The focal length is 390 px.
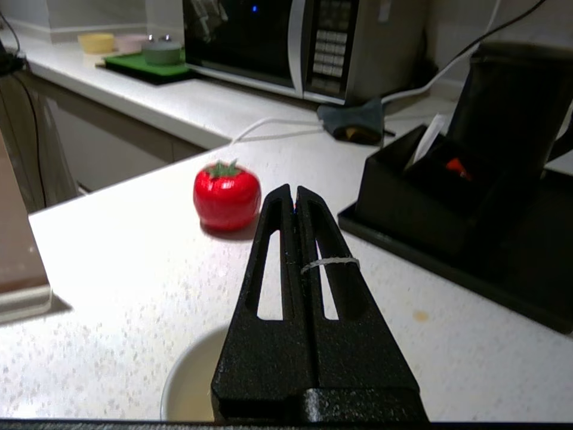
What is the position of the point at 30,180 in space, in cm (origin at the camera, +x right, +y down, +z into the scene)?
(-104.0, -14.2, 151.3)

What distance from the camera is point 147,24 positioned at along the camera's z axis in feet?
5.133

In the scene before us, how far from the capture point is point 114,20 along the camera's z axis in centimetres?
146.0

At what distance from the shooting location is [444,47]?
93.0cm

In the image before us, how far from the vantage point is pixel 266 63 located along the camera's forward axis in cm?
82.2

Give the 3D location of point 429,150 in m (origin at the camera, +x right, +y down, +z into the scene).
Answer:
(0.173, -0.078, 0.486)

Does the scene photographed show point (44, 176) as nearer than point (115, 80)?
No

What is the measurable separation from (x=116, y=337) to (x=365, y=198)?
0.276m

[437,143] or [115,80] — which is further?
[115,80]

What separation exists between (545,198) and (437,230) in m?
0.273

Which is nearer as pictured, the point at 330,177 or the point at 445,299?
the point at 445,299

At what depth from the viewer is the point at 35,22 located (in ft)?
4.392

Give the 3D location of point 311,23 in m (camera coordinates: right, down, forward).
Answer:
(0.045, -0.355, 0.730)

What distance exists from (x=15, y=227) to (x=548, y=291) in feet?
1.559

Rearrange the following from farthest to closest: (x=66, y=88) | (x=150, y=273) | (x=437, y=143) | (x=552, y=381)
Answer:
(x=66, y=88)
(x=437, y=143)
(x=150, y=273)
(x=552, y=381)

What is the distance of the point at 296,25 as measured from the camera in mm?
731

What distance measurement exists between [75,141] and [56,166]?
10.09 inches

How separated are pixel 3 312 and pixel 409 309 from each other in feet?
1.139

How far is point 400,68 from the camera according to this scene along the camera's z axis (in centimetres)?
88.1

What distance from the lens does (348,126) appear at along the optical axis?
67.9cm

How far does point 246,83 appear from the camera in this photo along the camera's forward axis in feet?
2.870

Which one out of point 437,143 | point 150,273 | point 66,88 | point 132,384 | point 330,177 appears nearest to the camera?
point 132,384

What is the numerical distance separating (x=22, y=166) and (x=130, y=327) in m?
1.518
